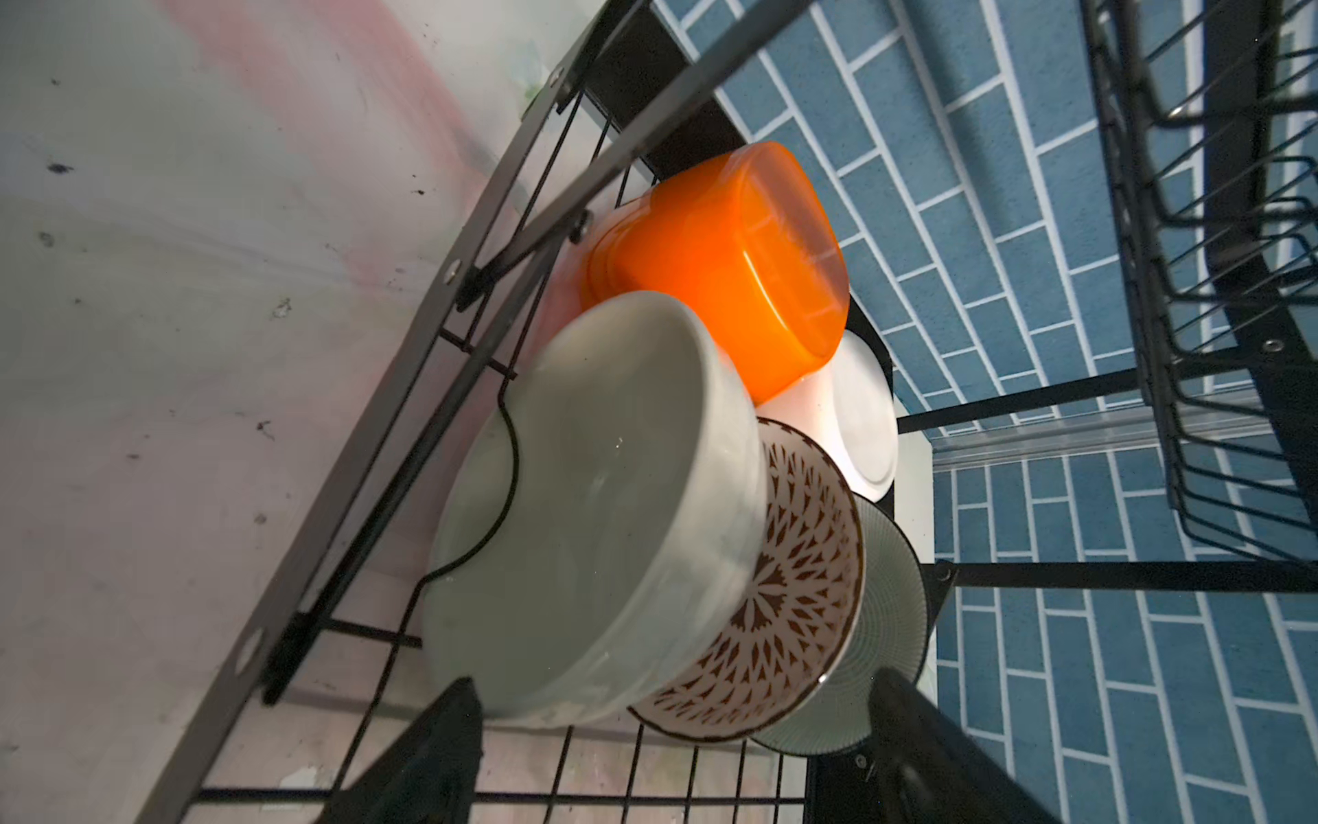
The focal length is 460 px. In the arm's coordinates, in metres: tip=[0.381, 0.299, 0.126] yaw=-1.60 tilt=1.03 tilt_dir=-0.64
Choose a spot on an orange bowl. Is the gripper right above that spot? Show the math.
Orange bowl: at (725, 238)
Spot straight below the gripper: (626, 681)
Error right in the image ≈ 0.038 m
Error up in the image ≈ 0.132 m
Image right, in the arm's axes = (cos(yaw), sin(yaw)) = (cos(-1.60), sin(-1.60)) = (-0.029, -1.000)
Image up, in the arm's axes = (-sin(yaw), cos(yaw)) = (1.000, -0.029)
Move = error right * image right + error up * image up = 0.038 * (-0.029, -1.000) + 0.132 * (1.000, -0.029) = (0.131, -0.042) m
Goal = tip + move = (0.381, 0.299) + (0.131, -0.042) = (0.512, 0.257) m
Distance to move = sqrt(0.131^2 + (-0.042)^2) = 0.138 m
Lined up (within 0.02 m)? 0.138 >= 0.02, so no
